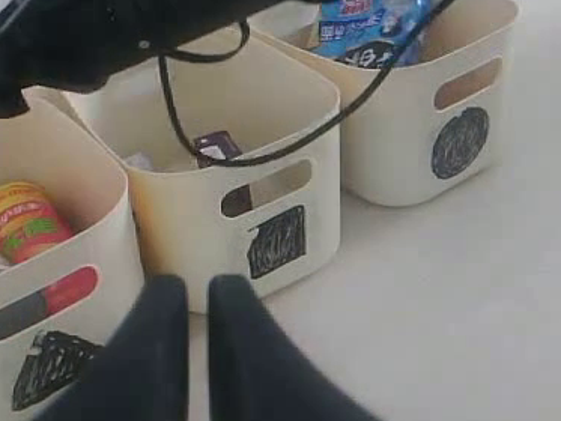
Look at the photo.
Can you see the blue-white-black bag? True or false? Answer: True
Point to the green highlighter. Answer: I'd need a view that shows the green highlighter, and this one doesn't.
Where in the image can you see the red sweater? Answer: I don't see the red sweater anywhere in the frame.
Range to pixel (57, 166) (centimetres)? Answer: The depth is 59.7 centimeters.
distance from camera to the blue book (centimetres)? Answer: The camera can't see the blue book from here.
